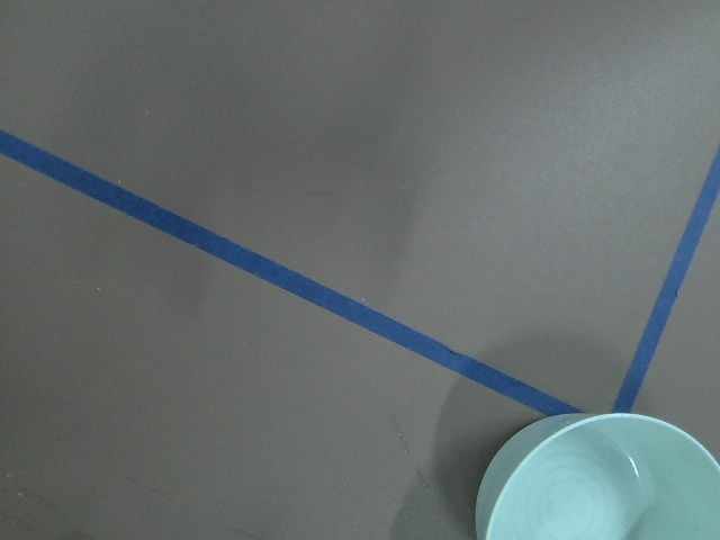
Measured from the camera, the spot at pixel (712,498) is 23.8 cm away.
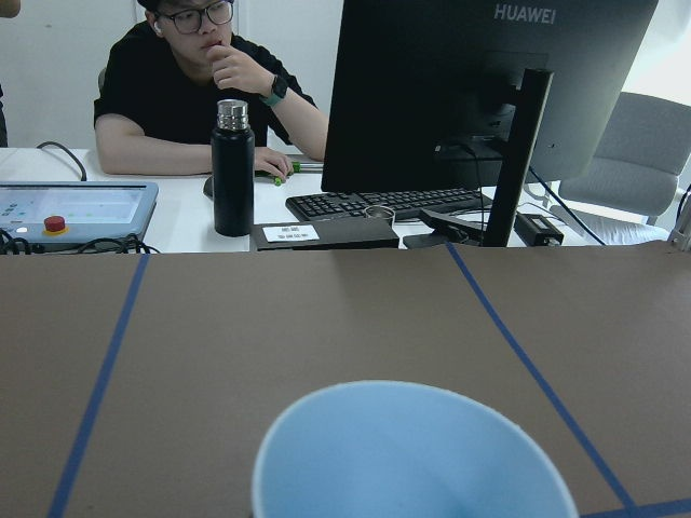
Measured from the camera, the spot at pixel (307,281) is 59.0 cm away.
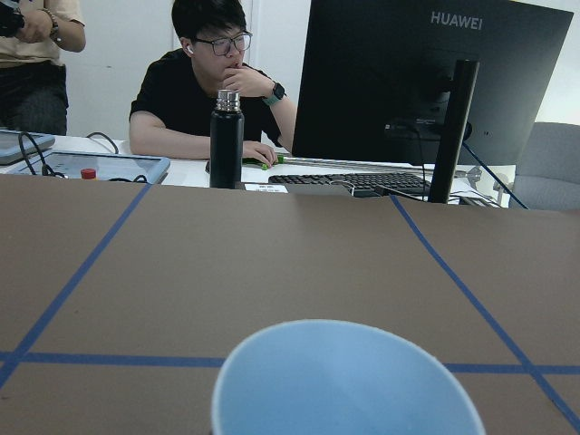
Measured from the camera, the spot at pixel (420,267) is 49.1 cm away.
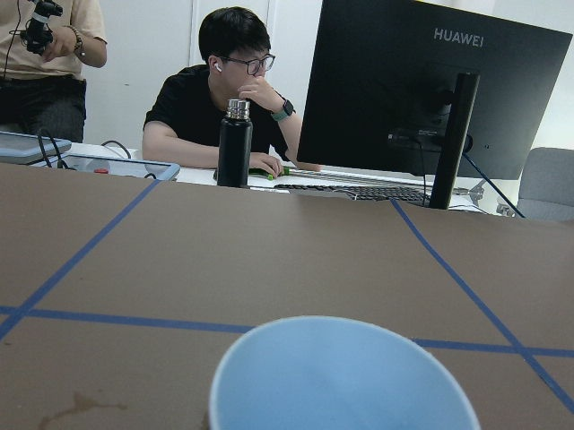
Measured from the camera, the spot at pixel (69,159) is 101.1 cm away.
